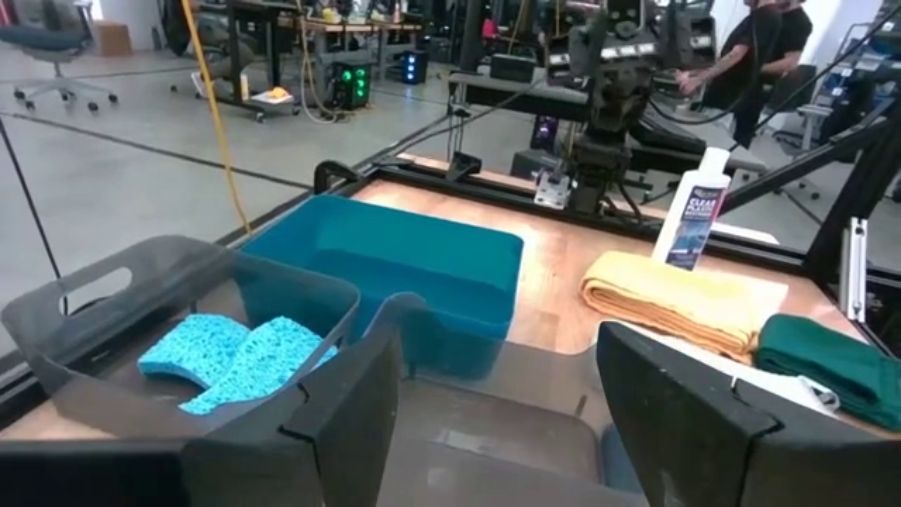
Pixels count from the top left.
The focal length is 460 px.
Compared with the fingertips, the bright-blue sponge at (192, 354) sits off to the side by 211 mm left.
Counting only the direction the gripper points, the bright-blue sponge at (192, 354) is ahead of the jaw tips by 203 mm.
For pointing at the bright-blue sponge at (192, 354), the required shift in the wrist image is down.
